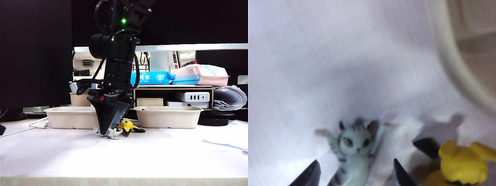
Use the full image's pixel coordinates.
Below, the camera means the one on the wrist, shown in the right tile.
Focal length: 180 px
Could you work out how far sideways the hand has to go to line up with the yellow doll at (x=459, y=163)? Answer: Right: 0.053 meters
